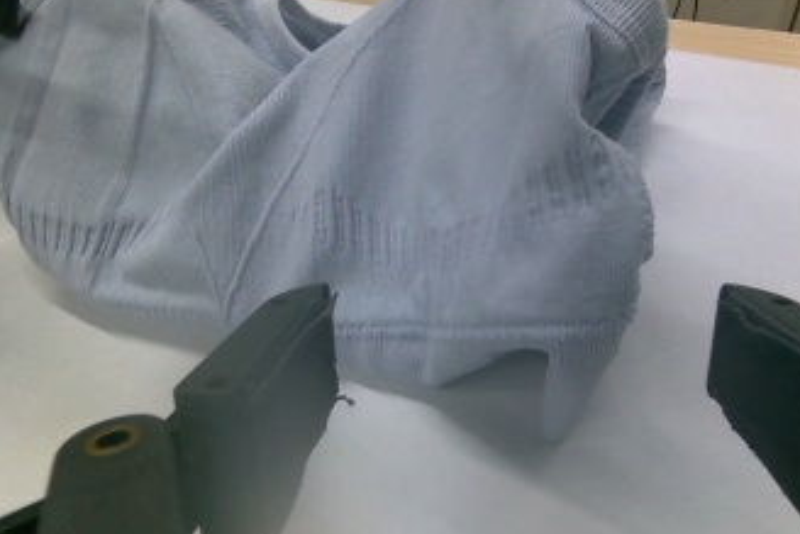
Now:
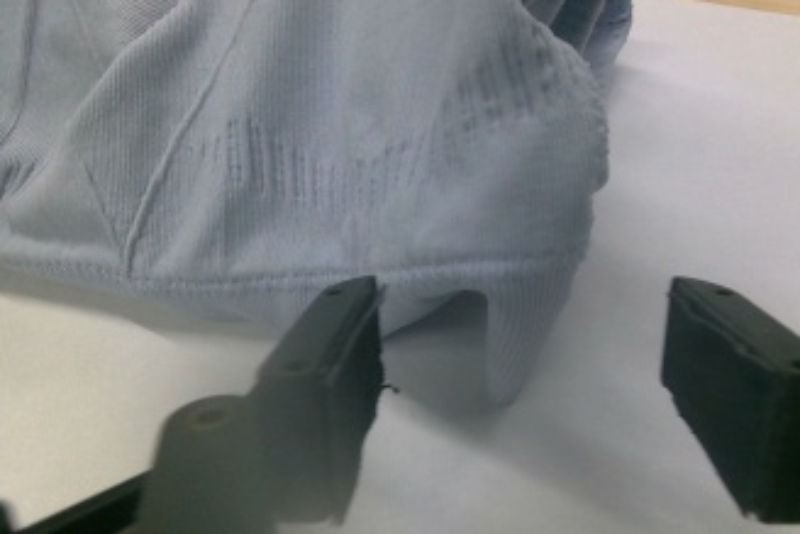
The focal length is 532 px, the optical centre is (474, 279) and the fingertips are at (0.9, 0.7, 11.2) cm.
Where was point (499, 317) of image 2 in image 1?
[559, 372]
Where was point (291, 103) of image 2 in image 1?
[368, 175]
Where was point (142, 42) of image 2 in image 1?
[247, 124]
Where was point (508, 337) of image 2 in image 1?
[564, 388]
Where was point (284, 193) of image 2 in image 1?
[361, 253]
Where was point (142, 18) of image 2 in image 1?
[246, 101]
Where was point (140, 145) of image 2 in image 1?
[241, 211]
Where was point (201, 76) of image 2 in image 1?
[292, 151]
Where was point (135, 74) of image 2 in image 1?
[240, 151]
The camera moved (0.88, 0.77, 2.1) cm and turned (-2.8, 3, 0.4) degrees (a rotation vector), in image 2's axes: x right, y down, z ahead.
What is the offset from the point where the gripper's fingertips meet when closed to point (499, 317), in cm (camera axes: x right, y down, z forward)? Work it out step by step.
Same point in image 1: (559, 372)
Lens distortion: small
Corrected for the turn = (559, 372) rotated by (2.8, -3, -0.4) degrees = (531, 344)
Disparity in x = 531 - 499 = 32 px
Pixels from centre = 531 - 474 = 57 px
Depth = (focal length * move right - pixels from centre * move ahead) / disparity = (532 * 0.88 - 57 * 2.1) / 32 = (468.16 - 119.7) / 32 = 348.46 / 32 = 10.9 cm
Right of the camera = (x - centre x) * depth / focal length = (499 - 474) * 10.9 / 532 = 0.5 cm
Down from the camera = (y - centre y) * depth / focal length = (317 - 279) * 10.9 / 532 = 0.8 cm
Offset = (right, down, depth) - fingertips = (0.5, 0.8, 10.9) - (0.9, 0.7, 11.2) = (-0.4, 0.1, -0.3) cm
Between the fingers? yes
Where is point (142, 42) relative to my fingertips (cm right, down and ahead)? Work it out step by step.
Same point in image 1: (247, 124)
Lens distortion: small
Corrected for the turn = (247, 124) rotated by (2.8, -3, -0.4) degrees = (208, 93)
Disparity in x = 208 - 142 = 66 px
Pixels from centre = 208 - 474 = -266 px
Depth = (focal length * move right - pixels from centre * move ahead) / disparity = (532 * 0.88 - (-266) * 2.1) / 66 = (468.16 - (-558.6)) / 66 = 1026.76 / 66 = 15.6 cm
Right of the camera = (x - centre x) * depth / focal length = (142 - 474) * 15.6 / 532 = -9.7 cm
Down from the camera = (y - centre y) * depth / focal length = (42 - 279) * 15.6 / 532 = -6.9 cm
Offset = (right, down, depth) - fingertips = (-9.7, -6.9, 15.6) - (0.9, 0.7, 11.2) = (-10.6, -7.6, 4.4) cm
Between the fingers? no
